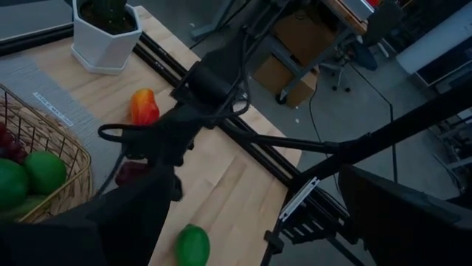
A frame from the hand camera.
The green fruit at (45, 166) right of the gripper?

No.

How far is the green fruit at (45, 166) beyond where the jaws currently end, along the gripper axis in inches?

About 8.6 in, forward only.

